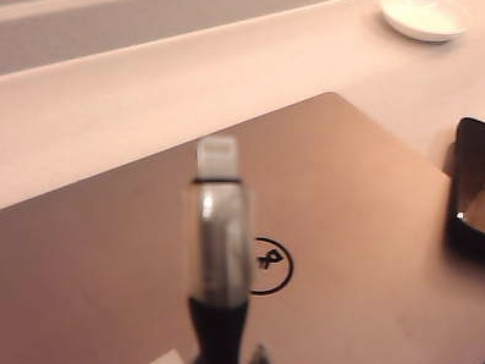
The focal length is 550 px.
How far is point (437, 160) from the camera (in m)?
0.445
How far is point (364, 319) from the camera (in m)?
0.297
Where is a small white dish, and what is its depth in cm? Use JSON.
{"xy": [423, 15], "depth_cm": 63.6}
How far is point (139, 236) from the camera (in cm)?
31.9
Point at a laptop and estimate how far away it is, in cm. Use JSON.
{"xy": [43, 301], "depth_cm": 28.0}
